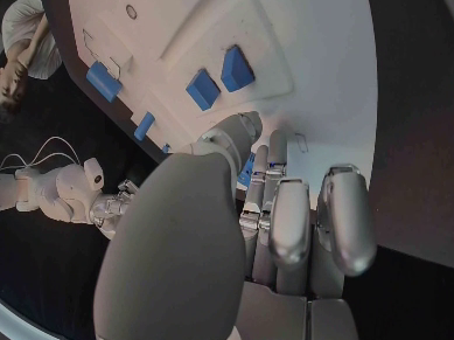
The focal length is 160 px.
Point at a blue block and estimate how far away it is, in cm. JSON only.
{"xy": [236, 75], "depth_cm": 8.4}
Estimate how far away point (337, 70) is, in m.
0.066
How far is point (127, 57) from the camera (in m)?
0.144
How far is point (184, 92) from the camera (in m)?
0.149
